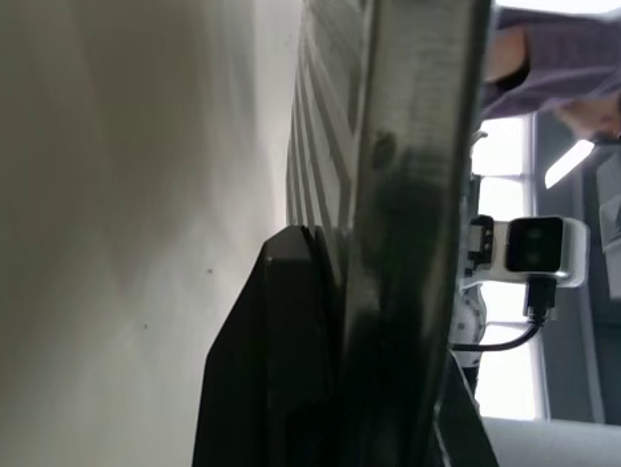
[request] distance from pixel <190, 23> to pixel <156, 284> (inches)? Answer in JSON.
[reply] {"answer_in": 3.0}
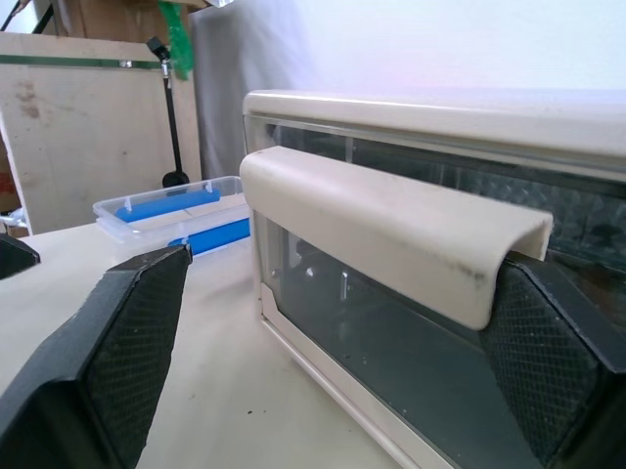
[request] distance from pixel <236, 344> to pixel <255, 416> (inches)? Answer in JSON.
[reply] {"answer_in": 3.3}
